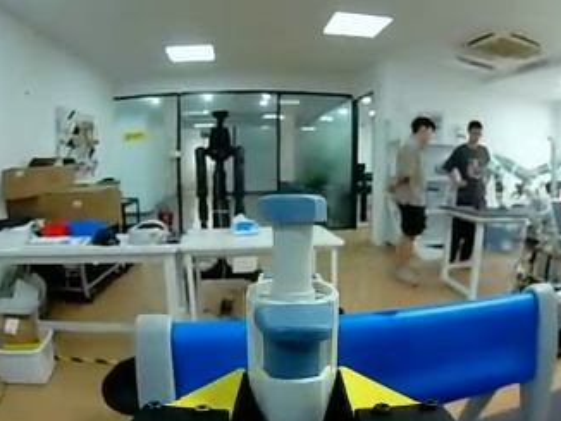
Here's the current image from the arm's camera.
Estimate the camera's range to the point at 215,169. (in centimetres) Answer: 305.0 centimetres
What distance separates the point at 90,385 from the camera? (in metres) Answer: 1.613 metres
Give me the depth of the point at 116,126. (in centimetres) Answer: 550.1 centimetres
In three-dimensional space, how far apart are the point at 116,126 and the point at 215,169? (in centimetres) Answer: 343.8 centimetres
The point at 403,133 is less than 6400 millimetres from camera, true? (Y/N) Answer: Y
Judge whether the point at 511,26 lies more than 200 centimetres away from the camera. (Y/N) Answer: Y
